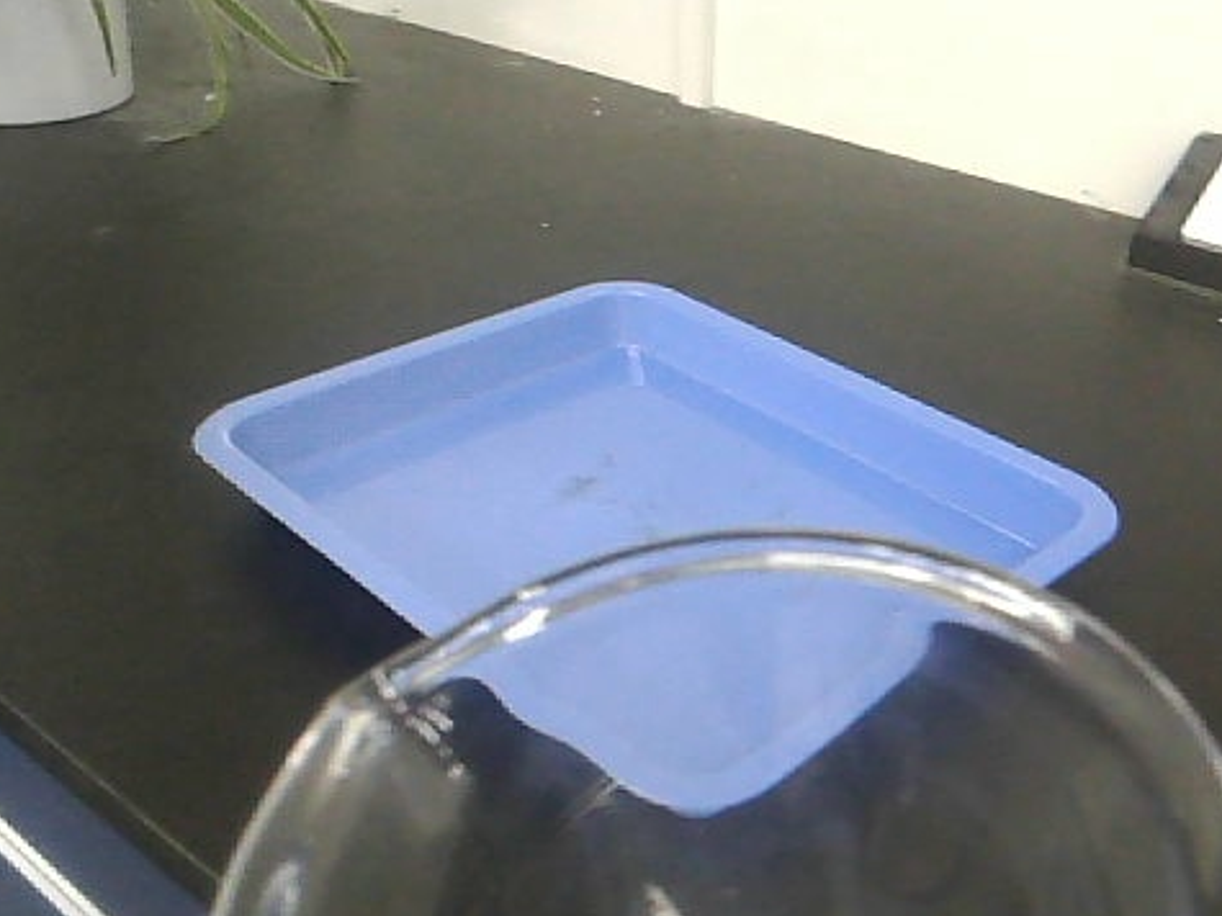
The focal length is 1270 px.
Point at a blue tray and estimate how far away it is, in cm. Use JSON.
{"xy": [603, 418], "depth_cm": 62.6}
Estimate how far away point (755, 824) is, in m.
0.122
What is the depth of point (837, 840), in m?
0.120
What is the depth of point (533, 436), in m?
0.608
